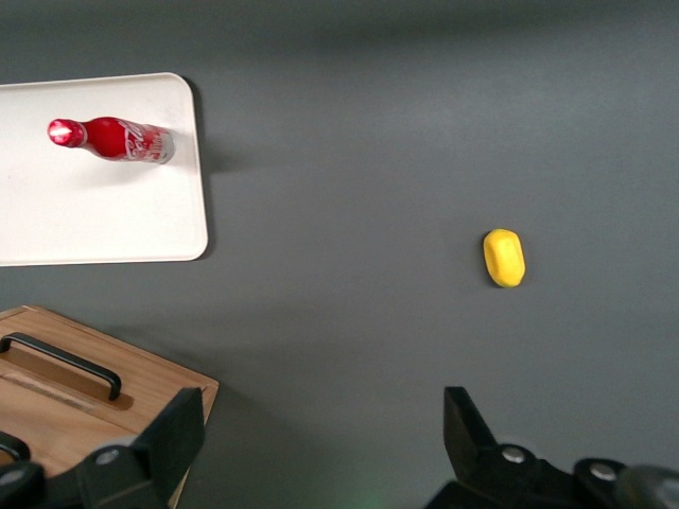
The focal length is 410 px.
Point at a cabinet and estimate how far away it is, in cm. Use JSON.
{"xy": [94, 399], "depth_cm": 50.3}
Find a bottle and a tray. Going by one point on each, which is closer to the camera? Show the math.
Bottle: pixel (119, 140), depth ≈ 46.9 cm
Tray: pixel (117, 229), depth ≈ 61.7 cm
Comparison: 46.9 < 61.7
Closer: bottle
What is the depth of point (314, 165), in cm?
57.8
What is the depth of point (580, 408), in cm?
61.5
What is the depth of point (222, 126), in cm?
57.7
